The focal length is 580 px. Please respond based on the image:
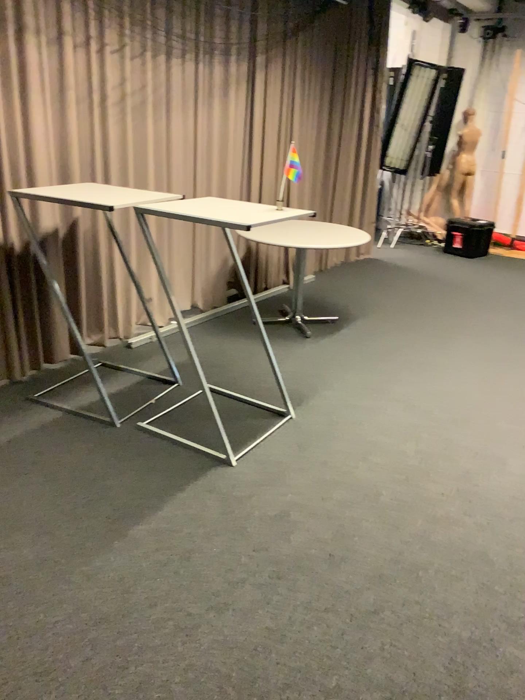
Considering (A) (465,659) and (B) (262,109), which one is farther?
(B) (262,109)

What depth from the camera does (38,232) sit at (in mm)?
3201

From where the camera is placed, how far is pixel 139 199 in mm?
2510

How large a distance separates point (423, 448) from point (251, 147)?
9.36ft

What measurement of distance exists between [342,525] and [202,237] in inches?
114

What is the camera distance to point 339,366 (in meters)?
3.81

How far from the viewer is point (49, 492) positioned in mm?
2389

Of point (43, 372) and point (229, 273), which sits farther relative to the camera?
point (229, 273)

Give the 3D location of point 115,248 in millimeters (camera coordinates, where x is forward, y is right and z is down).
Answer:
(3762, -948, -605)

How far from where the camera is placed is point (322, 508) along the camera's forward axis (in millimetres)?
2402

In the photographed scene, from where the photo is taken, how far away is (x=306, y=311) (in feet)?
15.8

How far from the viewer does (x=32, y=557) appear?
80.0 inches

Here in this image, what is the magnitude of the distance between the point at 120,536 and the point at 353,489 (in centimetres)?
100

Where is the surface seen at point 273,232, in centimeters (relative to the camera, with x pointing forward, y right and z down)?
(279, 6, -53)

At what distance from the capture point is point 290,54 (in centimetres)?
476

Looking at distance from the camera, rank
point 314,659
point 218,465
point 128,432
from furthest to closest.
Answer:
point 128,432, point 218,465, point 314,659

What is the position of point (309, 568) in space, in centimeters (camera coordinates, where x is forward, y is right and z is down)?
(207, 17, 80)

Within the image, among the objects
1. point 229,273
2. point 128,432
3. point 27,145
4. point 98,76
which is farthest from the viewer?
point 229,273

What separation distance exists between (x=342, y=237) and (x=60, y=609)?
2195 millimetres

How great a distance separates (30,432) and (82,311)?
104cm

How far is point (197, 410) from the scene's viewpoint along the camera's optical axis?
313 cm

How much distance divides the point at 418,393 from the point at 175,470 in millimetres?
1630

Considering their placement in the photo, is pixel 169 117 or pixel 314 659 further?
pixel 169 117
